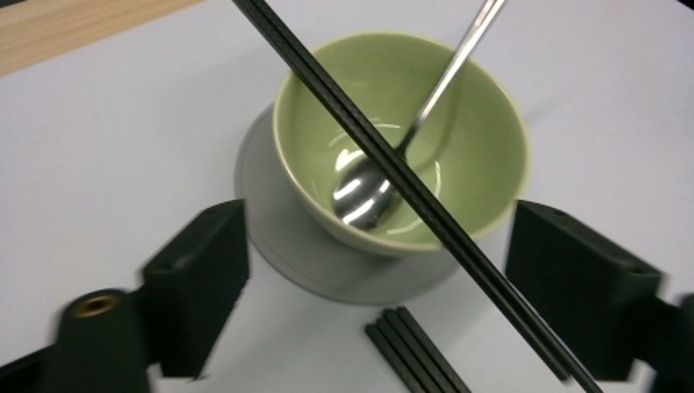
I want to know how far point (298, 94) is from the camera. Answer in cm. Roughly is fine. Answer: 18 centimeters
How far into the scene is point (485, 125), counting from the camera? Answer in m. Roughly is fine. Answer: 0.20 meters
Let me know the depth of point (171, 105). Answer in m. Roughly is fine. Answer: 0.24 meters
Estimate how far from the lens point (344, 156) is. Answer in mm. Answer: 219 millimeters
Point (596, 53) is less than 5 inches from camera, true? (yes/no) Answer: No
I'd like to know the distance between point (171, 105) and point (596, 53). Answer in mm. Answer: 360 millimeters
